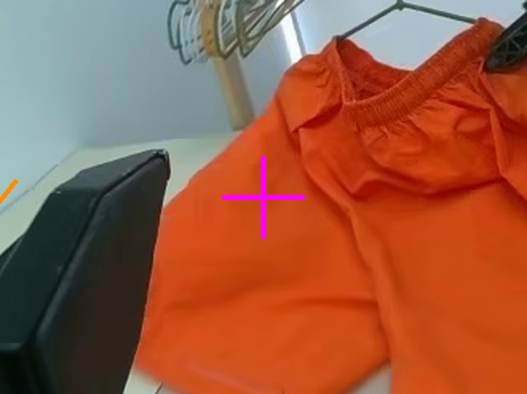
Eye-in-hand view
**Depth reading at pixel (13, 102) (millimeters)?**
Approximately 818 mm.

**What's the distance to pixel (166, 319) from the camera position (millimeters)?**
Approximately 453 mm.

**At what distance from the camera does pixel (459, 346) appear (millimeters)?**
The depth is 361 mm.

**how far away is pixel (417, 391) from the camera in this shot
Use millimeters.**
Roughly 339 mm from the viewpoint.

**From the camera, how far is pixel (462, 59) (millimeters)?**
Roughly 454 mm from the viewpoint.

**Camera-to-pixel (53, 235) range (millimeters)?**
Roughly 75 mm.

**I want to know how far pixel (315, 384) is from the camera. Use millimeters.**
Estimated at 373 mm.

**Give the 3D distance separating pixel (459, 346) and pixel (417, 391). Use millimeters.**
Approximately 41 mm.

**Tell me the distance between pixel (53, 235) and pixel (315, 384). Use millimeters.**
About 320 mm, straight-line.

